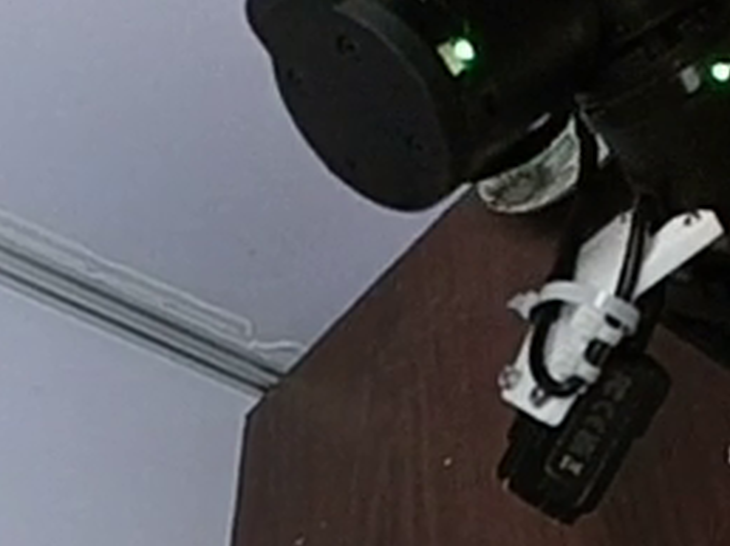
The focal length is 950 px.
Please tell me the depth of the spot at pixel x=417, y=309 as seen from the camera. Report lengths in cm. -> Depth: 74.6 cm.
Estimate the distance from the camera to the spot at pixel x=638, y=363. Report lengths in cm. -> Looks like 25.1 cm.
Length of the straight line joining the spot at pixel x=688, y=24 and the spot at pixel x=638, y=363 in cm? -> My estimate is 9.3 cm.
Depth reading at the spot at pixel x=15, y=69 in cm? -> Its depth is about 77.0 cm.
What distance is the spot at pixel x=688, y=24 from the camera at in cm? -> Maybe 23.7 cm.
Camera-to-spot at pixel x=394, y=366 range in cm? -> 73.4 cm.
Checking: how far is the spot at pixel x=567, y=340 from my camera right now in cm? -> 24.7 cm from the camera.
